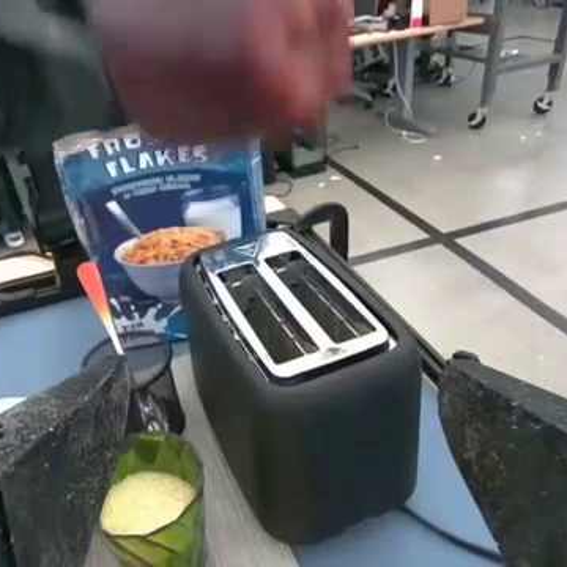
Q1. Reading this image like a line of English text, which would you reach first, the green cup at pixel column 156, row 451 or the black-and-silver toaster at pixel column 303, row 347?
A1. the green cup

Q2. If I put my fingers on the right side of the green cup at pixel column 156, row 451, from the camera's view, are they between the green cup at pixel column 156, row 451 and the black-and-silver toaster at pixel column 303, row 347?
A2. yes

